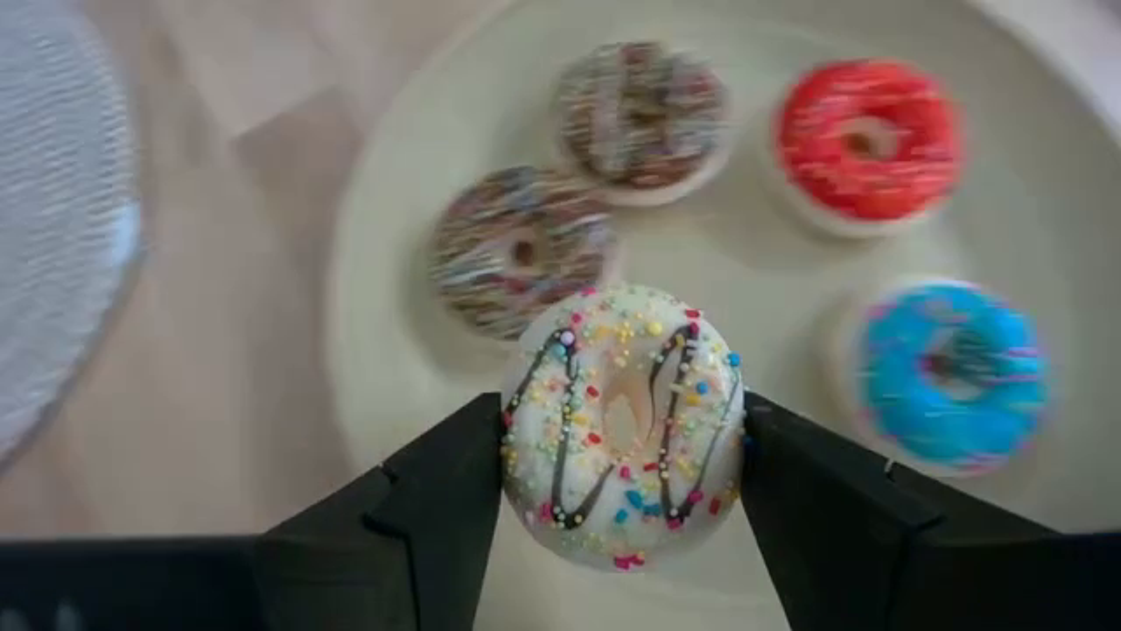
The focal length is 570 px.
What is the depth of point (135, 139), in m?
0.177
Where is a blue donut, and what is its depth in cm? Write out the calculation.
Position in the image: (951, 391)
Endpoints: (923, 458), (979, 290)
Apparent span = sqrt((979 - 923)**2 + (458 - 290)**2) = 177 px
True span ~ 4.1 cm
Depth = focal length * true span / apparent span = 570 * 4.1 / 177 = 13.2 cm
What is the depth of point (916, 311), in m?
0.131
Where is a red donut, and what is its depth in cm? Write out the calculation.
Position in the image: (869, 141)
Endpoints: (778, 149), (958, 138)
Apparent span = sqrt((958 - 778)**2 + (149 - 138)**2) = 180 px
True span ~ 4.1 cm
Depth = focal length * true span / apparent span = 570 * 4.1 / 180 = 13.0 cm
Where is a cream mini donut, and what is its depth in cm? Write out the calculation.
Position in the image: (620, 479)
Endpoints: (618, 568), (626, 286)
Apparent span = sqrt((626 - 618)**2 + (568 - 286)**2) = 282 px
True span ~ 4.4 cm
Depth = focal length * true span / apparent span = 570 * 4.4 / 282 = 8.9 cm
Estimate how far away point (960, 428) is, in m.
0.124
